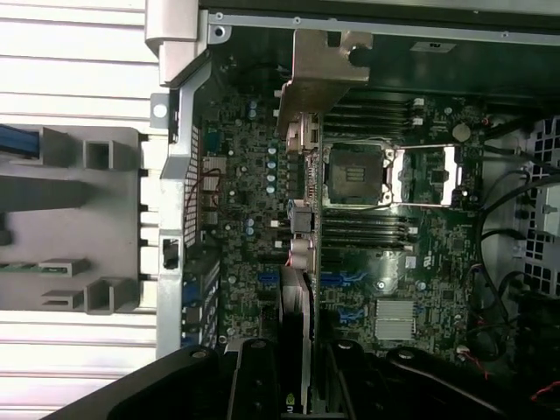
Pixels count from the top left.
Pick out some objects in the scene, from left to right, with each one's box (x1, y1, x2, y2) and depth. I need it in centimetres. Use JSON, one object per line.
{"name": "blue plastic part", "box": [180, 336, 198, 347], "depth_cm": 26.3}
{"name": "blue plastic part", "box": [182, 283, 201, 306], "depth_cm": 26.5}
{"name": "green circuit board", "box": [201, 93, 482, 358], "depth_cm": 37.5}
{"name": "blue plastic part", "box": [339, 309, 365, 324], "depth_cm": 37.5}

